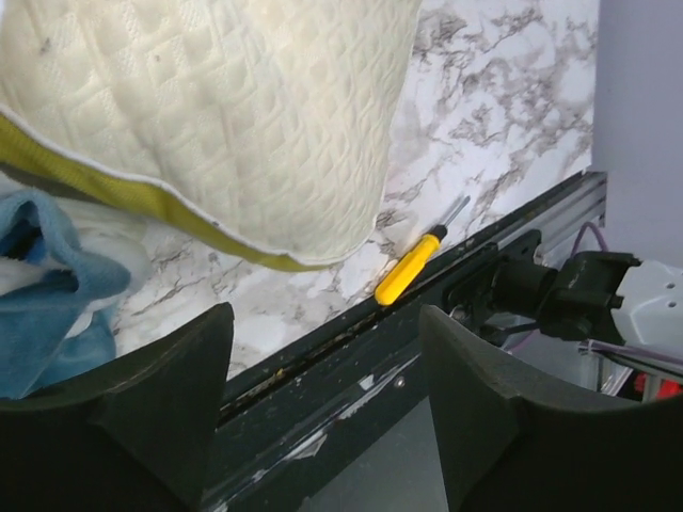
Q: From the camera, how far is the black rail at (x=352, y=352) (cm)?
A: 37.8 centimetres.
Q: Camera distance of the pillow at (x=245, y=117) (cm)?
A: 15.9 centimetres.
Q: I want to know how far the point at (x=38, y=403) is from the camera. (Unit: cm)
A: 6.4 centimetres.
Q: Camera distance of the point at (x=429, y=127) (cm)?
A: 38.1 centimetres.
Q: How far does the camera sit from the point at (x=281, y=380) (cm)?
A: 33.5 centimetres.
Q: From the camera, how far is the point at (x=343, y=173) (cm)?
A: 20.0 centimetres.
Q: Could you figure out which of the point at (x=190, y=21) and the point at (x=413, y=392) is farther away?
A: The point at (x=413, y=392).
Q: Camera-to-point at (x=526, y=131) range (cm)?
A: 49.0 centimetres.
